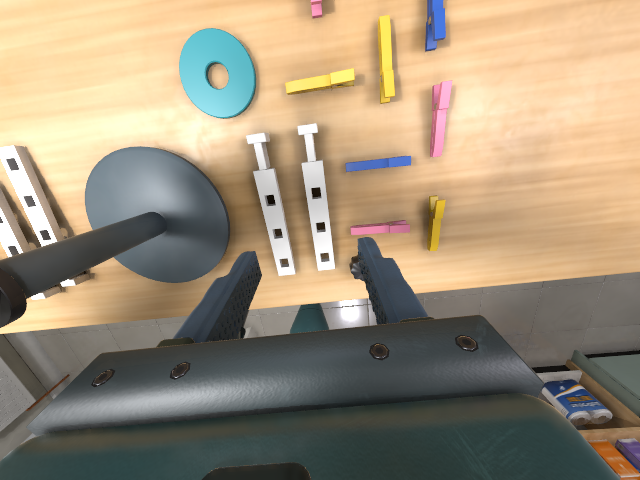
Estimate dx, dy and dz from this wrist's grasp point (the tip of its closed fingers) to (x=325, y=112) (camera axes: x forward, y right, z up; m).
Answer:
(0.104, 0.014, 0.155)

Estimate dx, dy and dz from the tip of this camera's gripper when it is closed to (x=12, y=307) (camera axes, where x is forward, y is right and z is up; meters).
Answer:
(-0.013, -0.180, -0.030)

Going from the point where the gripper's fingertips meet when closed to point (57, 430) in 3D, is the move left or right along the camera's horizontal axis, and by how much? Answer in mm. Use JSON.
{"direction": "left", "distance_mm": 50}

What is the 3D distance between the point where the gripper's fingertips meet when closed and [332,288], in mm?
195

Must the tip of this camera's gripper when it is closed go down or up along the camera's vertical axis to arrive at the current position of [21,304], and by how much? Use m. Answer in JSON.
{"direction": "down", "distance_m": 0.029}

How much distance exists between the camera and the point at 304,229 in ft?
0.999

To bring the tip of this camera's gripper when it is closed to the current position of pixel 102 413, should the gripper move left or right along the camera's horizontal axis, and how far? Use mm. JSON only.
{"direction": "left", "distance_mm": 40}

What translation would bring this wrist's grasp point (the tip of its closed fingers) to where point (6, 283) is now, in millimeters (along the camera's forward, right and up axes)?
(-15, -181, -14)

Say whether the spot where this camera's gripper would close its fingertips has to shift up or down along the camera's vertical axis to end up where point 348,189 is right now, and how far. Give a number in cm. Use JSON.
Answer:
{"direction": "up", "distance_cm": 7.5}

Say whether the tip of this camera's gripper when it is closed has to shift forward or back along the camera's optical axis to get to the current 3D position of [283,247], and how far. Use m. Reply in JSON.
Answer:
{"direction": "forward", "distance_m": 0.149}

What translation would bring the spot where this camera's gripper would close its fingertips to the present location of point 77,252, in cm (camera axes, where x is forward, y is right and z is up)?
(3.2, -18.9, 0.2)

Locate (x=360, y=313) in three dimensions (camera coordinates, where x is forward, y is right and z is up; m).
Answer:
(1.390, 0.248, -0.450)

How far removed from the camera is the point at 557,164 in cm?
27.1

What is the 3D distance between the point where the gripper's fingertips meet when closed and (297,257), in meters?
0.169

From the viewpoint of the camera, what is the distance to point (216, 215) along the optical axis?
0.932 ft

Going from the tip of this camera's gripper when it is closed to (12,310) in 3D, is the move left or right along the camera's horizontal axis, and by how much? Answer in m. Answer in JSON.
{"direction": "left", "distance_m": 0.181}

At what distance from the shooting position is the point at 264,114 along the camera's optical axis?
0.258m

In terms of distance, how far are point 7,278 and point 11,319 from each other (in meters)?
0.027
